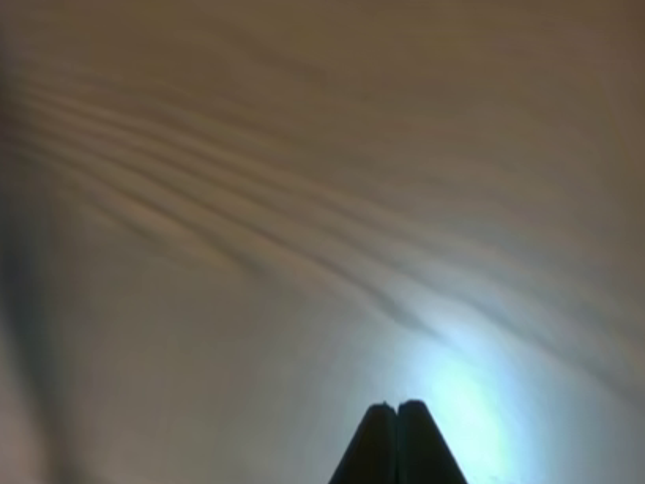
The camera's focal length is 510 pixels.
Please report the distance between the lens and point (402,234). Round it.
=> about 21 cm
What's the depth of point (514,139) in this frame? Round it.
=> about 17 cm
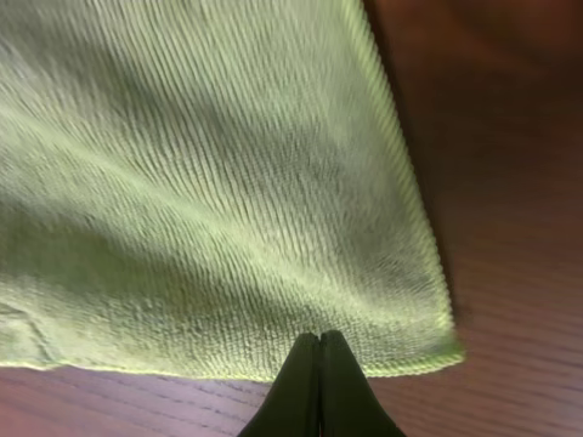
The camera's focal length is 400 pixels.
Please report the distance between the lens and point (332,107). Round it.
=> about 12 cm
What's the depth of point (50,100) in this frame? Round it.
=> about 12 cm
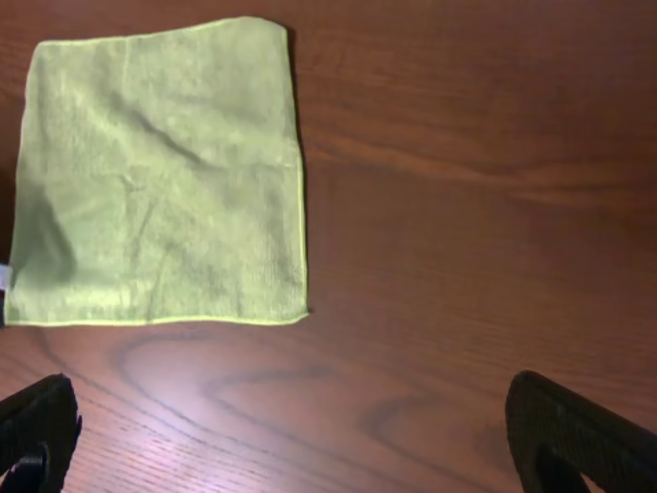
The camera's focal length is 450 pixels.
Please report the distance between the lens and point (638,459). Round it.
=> about 7 cm
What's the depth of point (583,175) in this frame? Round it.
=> about 38 cm
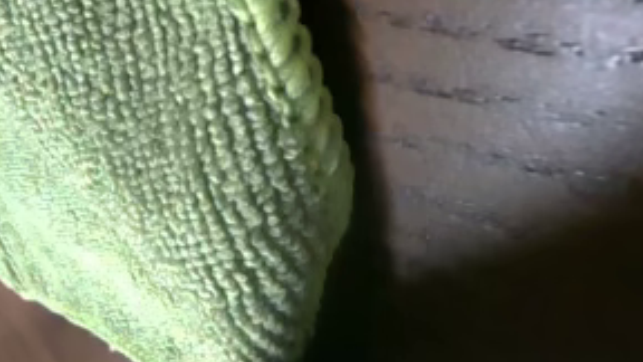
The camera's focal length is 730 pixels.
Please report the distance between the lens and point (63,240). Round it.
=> about 14 cm
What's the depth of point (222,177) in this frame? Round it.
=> about 8 cm
